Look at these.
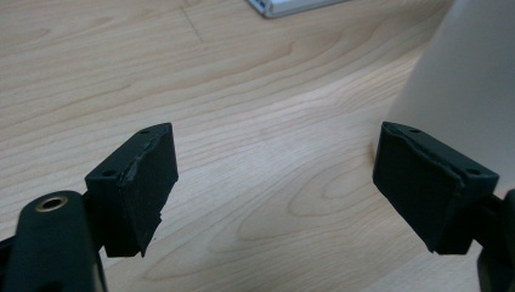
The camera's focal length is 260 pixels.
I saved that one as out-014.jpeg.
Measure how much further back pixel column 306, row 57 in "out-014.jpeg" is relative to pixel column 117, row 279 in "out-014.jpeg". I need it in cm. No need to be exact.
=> 10
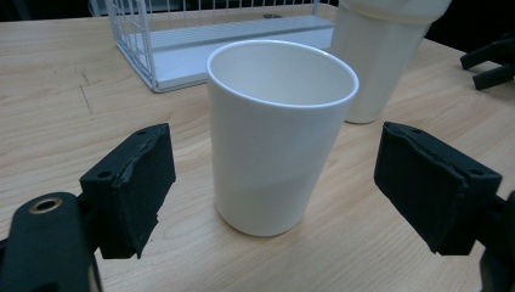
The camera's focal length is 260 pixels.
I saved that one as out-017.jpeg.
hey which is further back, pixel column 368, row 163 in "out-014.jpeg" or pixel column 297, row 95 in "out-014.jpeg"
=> pixel column 297, row 95 in "out-014.jpeg"
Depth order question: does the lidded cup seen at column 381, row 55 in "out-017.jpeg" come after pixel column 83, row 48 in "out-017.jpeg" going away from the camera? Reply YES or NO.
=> NO
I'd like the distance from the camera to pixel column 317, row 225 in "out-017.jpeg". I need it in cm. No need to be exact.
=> 19
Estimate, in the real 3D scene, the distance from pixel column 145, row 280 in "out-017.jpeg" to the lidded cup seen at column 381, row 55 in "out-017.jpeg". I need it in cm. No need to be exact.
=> 24
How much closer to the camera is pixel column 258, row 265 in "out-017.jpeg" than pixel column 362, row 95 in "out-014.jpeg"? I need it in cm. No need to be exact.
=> 4
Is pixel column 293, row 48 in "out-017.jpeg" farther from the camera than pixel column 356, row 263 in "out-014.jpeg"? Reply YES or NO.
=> YES
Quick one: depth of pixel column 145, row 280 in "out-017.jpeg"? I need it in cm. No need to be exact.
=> 15
